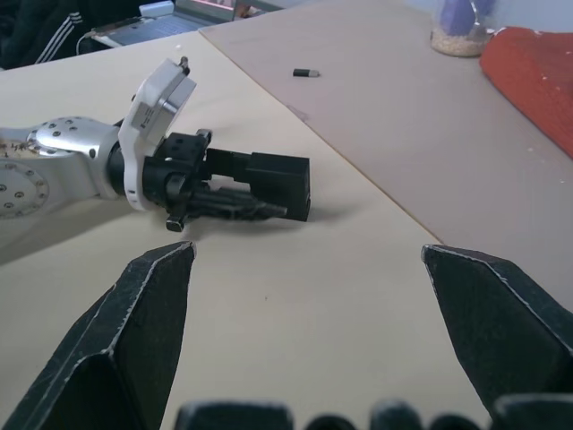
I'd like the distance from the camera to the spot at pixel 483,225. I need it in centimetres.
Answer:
28.7 centimetres
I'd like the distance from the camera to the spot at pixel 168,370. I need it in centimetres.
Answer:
7.7 centimetres
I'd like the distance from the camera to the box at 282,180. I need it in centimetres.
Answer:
26.1 centimetres
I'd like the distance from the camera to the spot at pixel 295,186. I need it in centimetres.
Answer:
26.3 centimetres
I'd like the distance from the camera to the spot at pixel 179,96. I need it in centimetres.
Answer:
24.5 centimetres
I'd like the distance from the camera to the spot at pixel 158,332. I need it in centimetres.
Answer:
7.2 centimetres
